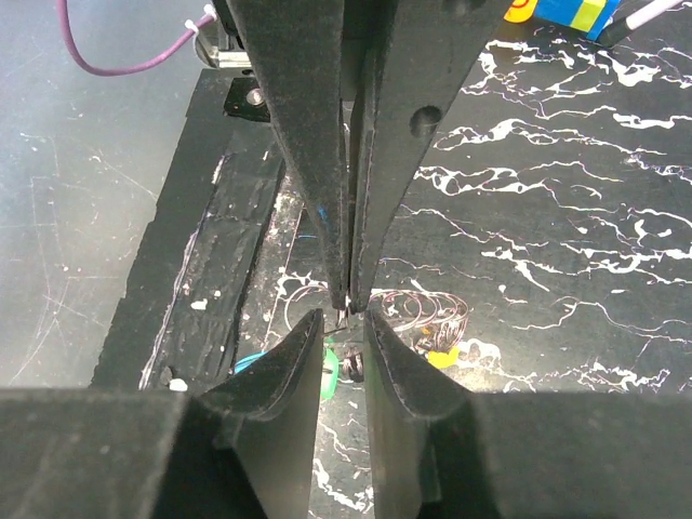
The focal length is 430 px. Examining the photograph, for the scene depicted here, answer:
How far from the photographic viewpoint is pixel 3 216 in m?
0.460

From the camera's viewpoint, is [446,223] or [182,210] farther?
[182,210]

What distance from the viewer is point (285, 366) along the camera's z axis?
0.305ft

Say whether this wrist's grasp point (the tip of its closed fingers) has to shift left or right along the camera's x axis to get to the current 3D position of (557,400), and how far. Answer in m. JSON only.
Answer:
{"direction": "right", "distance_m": 0.018}

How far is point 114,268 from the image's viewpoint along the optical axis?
425 mm

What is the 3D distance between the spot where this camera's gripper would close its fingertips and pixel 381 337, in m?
0.037

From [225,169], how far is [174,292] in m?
0.137

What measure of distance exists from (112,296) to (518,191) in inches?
15.91

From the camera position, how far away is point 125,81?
1.610 ft

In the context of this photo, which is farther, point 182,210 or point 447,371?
point 182,210

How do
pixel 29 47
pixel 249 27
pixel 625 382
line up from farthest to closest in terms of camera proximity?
1. pixel 29 47
2. pixel 625 382
3. pixel 249 27

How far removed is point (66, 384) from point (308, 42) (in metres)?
0.436

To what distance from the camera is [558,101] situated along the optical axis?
0.414m

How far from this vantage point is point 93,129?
0.477 metres

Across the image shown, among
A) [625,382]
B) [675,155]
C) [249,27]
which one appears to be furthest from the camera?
[675,155]

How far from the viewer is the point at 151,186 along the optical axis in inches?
17.53

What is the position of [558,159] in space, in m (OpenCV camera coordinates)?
(0.200, -0.098, 0.397)

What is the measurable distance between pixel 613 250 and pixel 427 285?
16.5 cm

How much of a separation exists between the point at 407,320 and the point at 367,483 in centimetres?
13.8

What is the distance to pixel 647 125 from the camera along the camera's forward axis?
0.396m

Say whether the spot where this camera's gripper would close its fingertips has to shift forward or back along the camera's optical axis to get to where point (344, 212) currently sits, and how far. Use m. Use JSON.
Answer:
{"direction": "back", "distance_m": 0.023}

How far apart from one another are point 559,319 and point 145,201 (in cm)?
41.5

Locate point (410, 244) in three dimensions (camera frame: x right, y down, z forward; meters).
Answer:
(0.059, -0.017, 0.393)

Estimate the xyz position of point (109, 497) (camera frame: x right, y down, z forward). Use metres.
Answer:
(-0.016, 0.016, 0.028)

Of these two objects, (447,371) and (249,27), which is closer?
(249,27)

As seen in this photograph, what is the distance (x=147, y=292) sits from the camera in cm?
41.2

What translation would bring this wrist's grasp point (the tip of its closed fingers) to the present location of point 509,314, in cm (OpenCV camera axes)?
(14.2, 2.4, 21.6)
